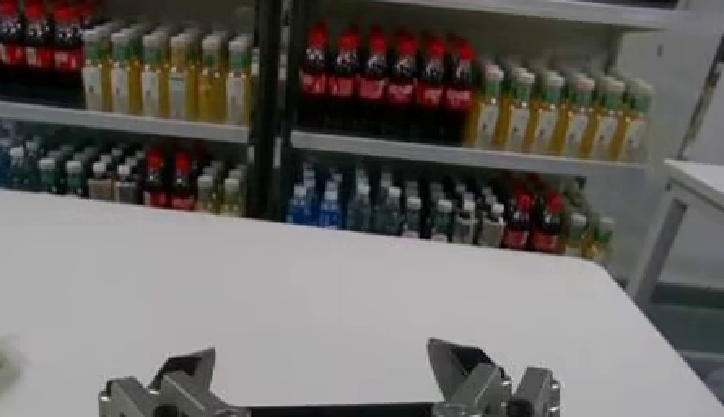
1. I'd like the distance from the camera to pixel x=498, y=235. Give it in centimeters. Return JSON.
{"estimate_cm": 143.8}
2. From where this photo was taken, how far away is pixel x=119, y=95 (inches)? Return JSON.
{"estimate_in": 51.8}
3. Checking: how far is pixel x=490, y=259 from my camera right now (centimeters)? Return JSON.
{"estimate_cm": 65.6}
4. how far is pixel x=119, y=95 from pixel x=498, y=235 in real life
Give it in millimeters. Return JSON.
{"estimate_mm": 1030}
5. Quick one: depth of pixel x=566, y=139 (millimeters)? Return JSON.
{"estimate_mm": 1386}
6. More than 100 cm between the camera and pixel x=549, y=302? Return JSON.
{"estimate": false}
